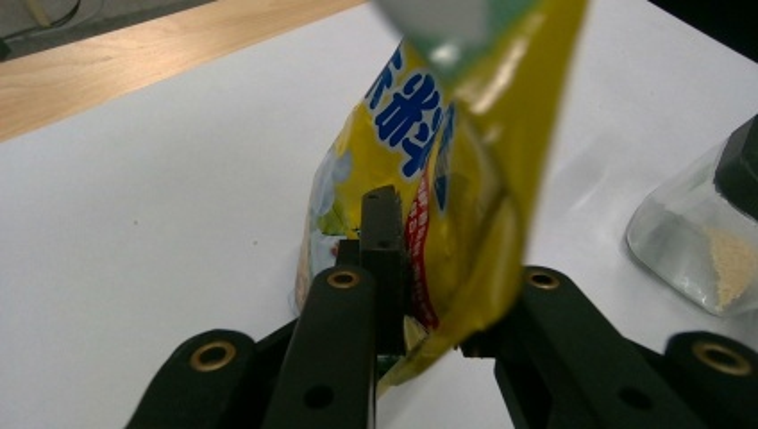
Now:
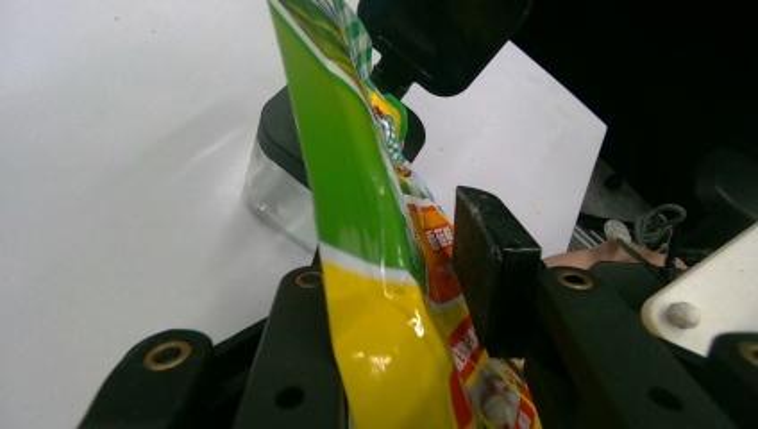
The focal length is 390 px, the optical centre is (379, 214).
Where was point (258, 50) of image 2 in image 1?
[591, 113]
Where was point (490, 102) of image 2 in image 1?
out of view
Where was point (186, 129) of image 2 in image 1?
[558, 181]
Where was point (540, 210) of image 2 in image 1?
out of view
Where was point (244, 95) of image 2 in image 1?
[592, 152]
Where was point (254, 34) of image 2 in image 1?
[584, 99]
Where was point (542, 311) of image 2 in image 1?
on the gripper
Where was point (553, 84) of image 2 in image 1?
out of view
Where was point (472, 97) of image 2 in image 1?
out of view
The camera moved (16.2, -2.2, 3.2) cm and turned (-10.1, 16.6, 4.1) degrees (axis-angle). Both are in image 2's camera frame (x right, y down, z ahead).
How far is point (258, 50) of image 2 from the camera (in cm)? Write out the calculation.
Match in image 1: (591, 113)
Lens distortion: small
Without the rotation = (591, 113) rotated by (10.1, -16.6, -4.1) degrees = (460, 39)
Disparity in x = 460 − 258 = 202 px
Pixels from centre = 460 − 379 = 81 px
Depth = (focal length × move right − pixels from centre × move ahead) ÷ disparity = (390 × 16.2 − 81 × 3.2) ÷ 202 = (6318 − 259.2) ÷ 202 = 6058.8 ÷ 202 = 30.0 cm
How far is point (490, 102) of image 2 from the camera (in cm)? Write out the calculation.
Match in image 1: out of view, so can't triangulate
Depth by eye ≈ 37.9 cm
